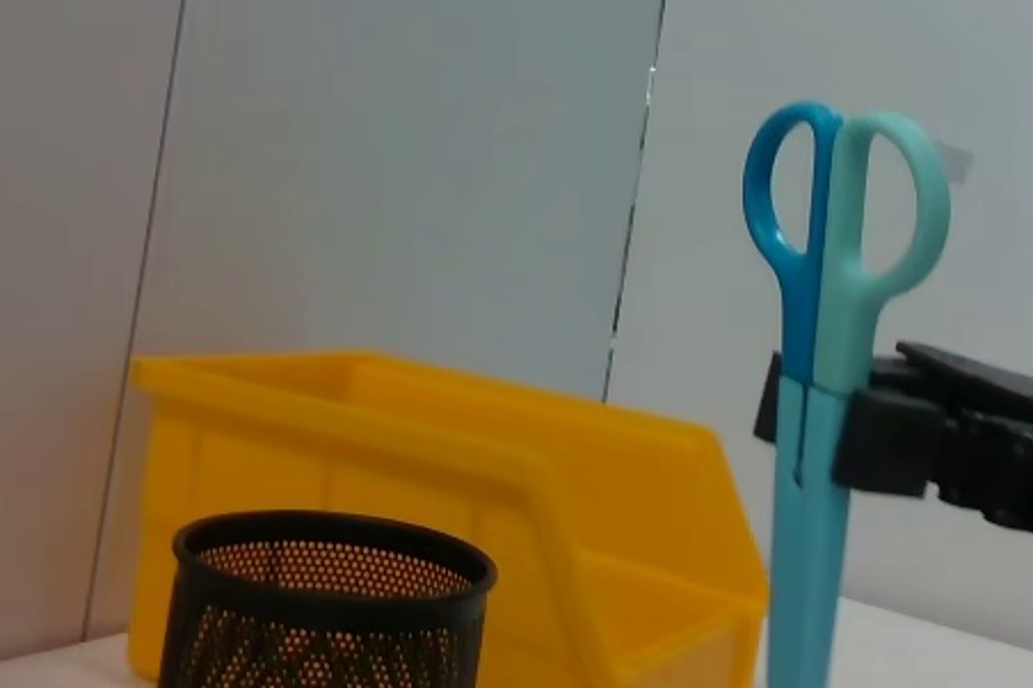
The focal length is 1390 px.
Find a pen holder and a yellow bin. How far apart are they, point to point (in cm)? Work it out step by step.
Pen holder: at (314, 620), depth ≈ 32.0 cm
Yellow bin: at (629, 602), depth ≈ 55.6 cm
Gap in the image plane ≈ 10.6 cm
Depth gap = 55.6 - 32.0 = 23.6 cm
Distance = sqrt(gap in the image plane^2 + depth gap^2) = sqrt(10.6^2 + 23.6^2) = 25.9 cm
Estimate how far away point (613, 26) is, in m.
0.87
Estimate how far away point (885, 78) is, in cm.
84.8
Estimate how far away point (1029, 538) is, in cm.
79.0
